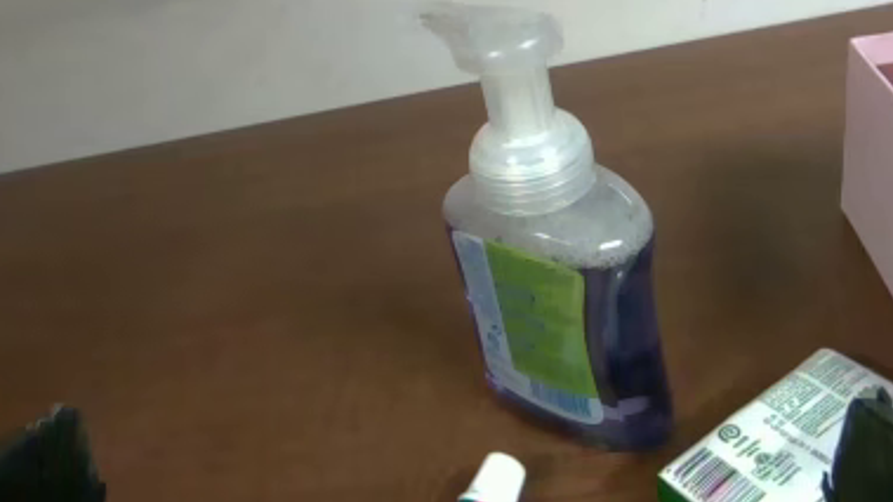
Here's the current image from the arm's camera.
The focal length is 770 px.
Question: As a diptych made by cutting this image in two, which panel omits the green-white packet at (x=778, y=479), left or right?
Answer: left

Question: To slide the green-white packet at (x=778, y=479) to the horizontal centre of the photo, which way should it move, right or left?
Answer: left

